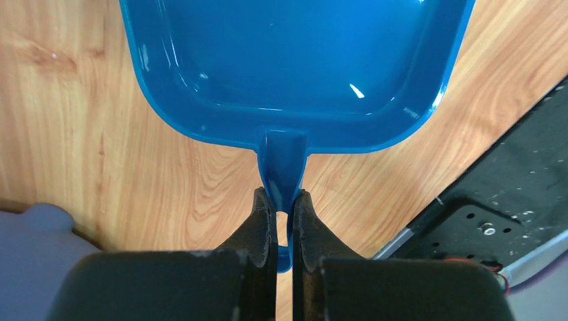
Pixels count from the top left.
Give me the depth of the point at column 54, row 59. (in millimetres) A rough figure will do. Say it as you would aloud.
One hundred seventy-one millimetres.
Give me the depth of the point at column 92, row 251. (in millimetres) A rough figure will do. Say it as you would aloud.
Two hundred fifty-three millimetres.
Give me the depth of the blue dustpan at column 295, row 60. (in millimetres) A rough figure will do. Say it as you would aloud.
One hundred thirty-one millimetres.
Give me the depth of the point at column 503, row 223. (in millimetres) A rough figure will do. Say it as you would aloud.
Two hundred thirty-nine millimetres.
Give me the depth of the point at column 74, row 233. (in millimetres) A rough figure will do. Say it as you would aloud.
Two hundred sixty-eight millimetres.
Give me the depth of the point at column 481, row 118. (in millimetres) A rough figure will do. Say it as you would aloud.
One hundred eighty-nine millimetres.
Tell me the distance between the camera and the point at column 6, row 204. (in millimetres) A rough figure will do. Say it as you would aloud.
Two hundred forty-five millimetres.
